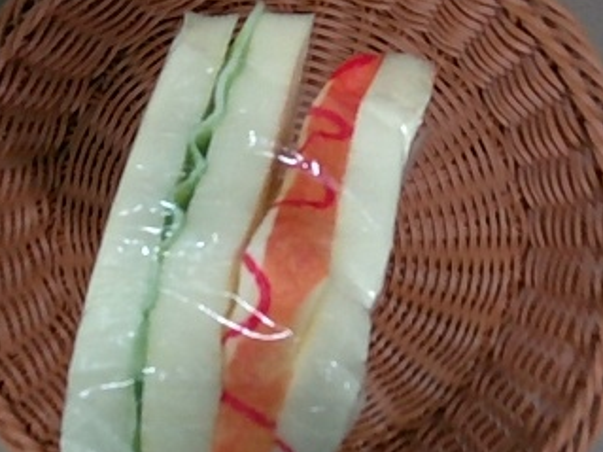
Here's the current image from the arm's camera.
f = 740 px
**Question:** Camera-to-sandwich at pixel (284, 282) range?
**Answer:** The camera depth at the sandwich at pixel (284, 282) is 4.8 inches.

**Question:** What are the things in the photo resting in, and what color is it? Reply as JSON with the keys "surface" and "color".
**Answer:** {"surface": "woven basket", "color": "brown"}

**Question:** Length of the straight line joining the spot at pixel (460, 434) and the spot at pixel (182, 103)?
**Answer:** Measured in 3D, the distance from the spot at pixel (460, 434) to the spot at pixel (182, 103) is 9.9 inches.

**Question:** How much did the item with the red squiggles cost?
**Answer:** The photo doesn't show its price, so I can't tell.

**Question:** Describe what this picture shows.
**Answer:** Two long sandwich-like pieces in clear plastic, one with a green leafy filling and one with an orange-red filling and red squiggles, lie in a brown woven basket.

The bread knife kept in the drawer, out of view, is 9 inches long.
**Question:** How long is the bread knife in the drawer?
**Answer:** The bread knife is 9 inches long.

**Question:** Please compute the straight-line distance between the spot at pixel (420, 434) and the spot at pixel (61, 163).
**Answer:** A string stretched from the spot at pixel (420, 434) to the spot at pixel (61, 163) would measure 8.3 inches.

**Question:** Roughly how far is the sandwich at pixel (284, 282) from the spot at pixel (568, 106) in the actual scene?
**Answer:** The distance from the sandwich at pixel (284, 282) to the spot at pixel (568, 106) is 7.8 inches.

